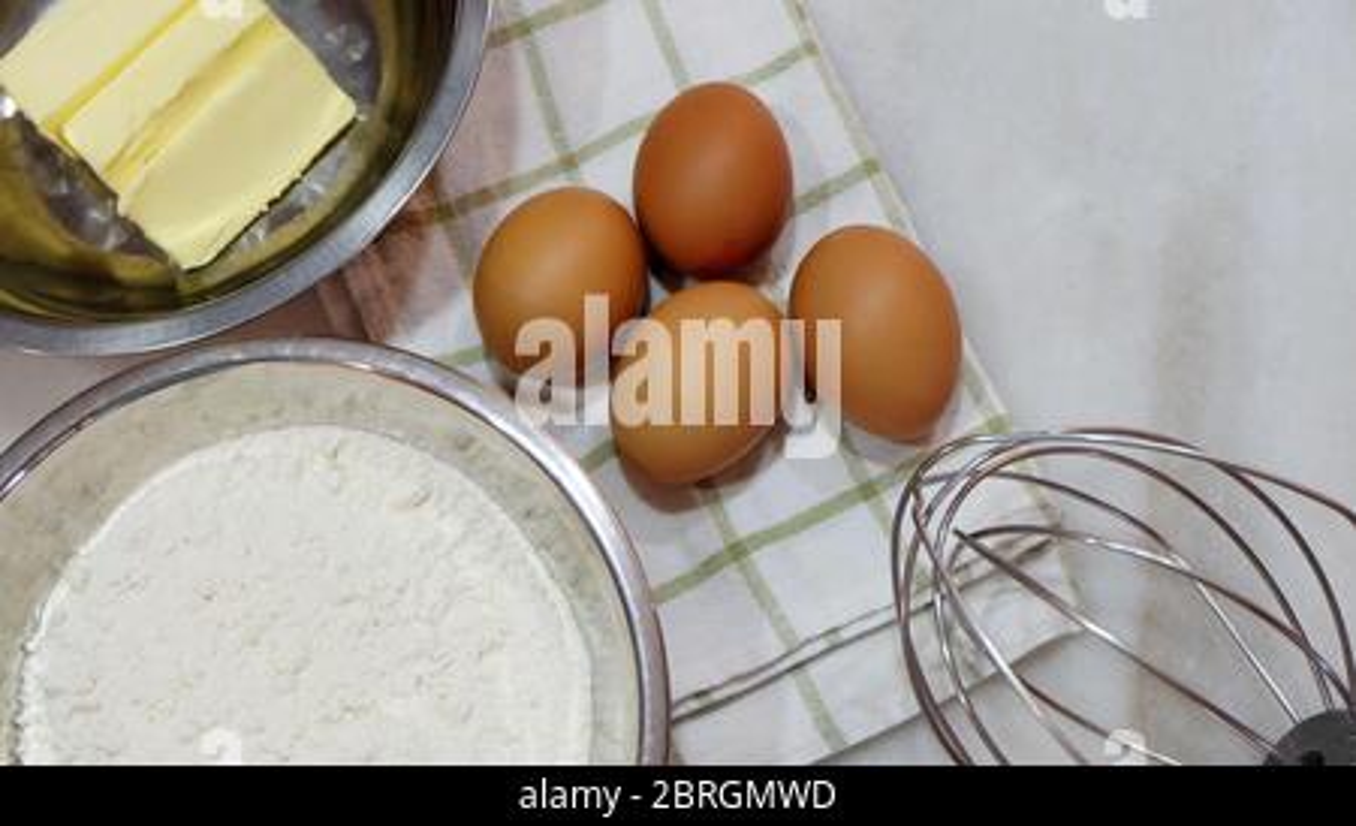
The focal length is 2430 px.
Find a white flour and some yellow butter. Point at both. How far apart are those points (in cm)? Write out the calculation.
White flour: pixel (308, 622), depth: about 60.5 cm
Yellow butter: pixel (230, 143), depth: about 66.0 cm
Offset across the image: about 12.9 cm
Depth offset = 66.0 - 60.5 = 5.5 cm
Total distance = sqrt(offset across the image^2 + depth offset^2) = sqrt(12.9^2 + 5.5^2) = 14.0 cm
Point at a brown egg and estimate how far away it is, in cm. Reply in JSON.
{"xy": [884, 330], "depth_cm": 62.9}
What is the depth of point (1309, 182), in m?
0.70
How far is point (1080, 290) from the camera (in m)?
0.69
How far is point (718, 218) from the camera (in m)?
0.64
